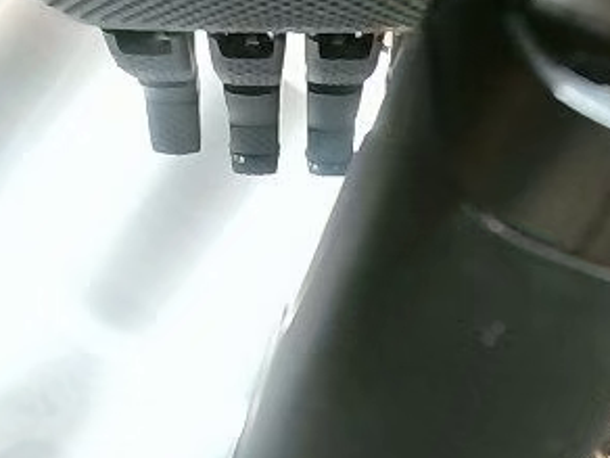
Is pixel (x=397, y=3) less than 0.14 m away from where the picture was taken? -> yes
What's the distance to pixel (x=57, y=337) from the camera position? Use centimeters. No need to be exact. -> around 42 cm
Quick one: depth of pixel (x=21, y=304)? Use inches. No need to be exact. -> around 17 in
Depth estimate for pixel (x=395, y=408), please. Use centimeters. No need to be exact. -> around 6 cm
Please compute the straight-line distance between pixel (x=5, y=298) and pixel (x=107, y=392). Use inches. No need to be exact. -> around 4 in
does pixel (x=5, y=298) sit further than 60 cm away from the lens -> no
